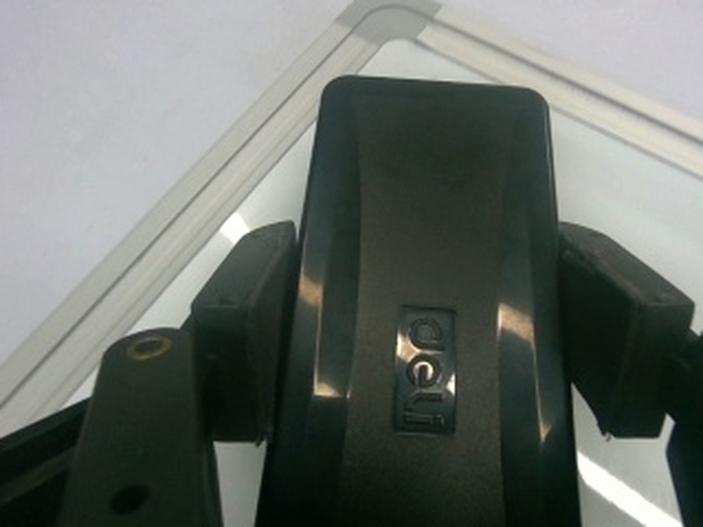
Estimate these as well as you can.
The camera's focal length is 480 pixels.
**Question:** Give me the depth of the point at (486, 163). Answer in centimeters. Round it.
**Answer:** Depth: 9cm.

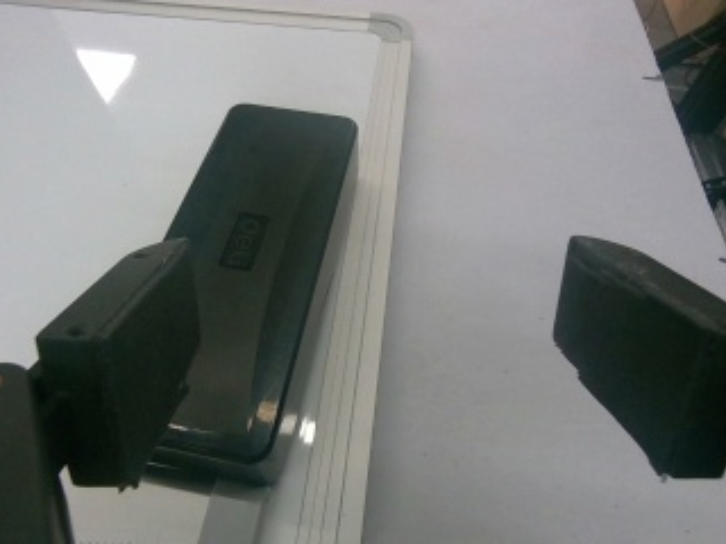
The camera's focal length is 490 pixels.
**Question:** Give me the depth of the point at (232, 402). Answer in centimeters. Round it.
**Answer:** Depth: 13cm.

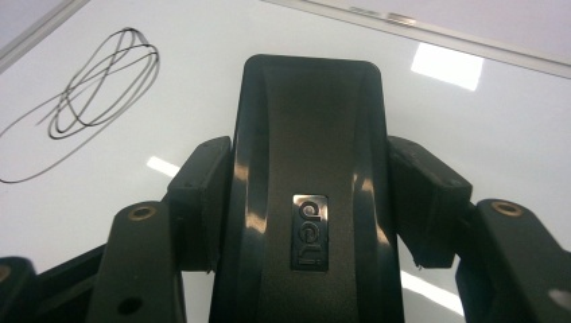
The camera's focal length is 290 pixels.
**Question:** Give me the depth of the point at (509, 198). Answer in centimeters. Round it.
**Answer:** Depth: 16cm.

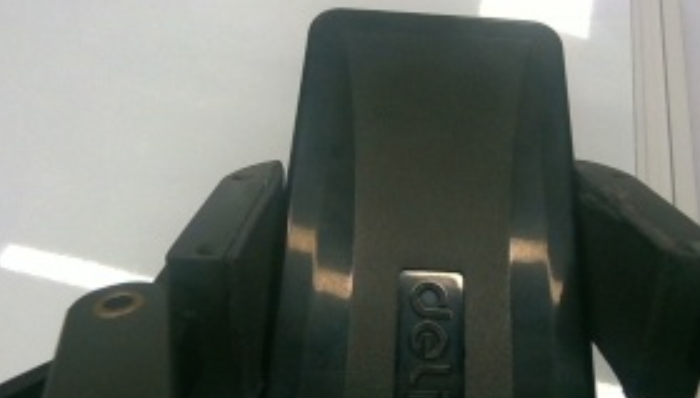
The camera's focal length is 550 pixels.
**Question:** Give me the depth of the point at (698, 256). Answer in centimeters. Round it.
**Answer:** Depth: 6cm.

